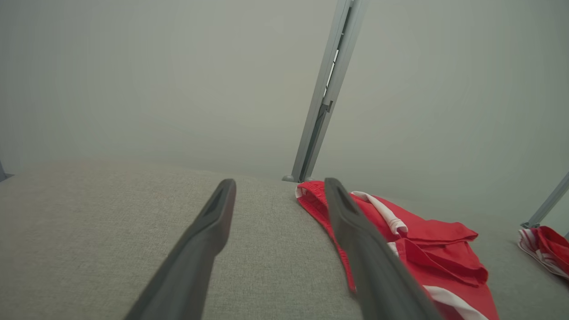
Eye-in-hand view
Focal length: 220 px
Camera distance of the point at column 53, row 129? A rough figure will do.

about 24 inches

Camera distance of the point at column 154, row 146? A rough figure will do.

about 26 inches

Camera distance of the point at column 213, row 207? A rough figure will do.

about 3 inches

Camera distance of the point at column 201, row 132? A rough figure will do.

about 26 inches

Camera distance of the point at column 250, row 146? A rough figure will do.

about 27 inches

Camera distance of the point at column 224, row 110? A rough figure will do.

about 25 inches

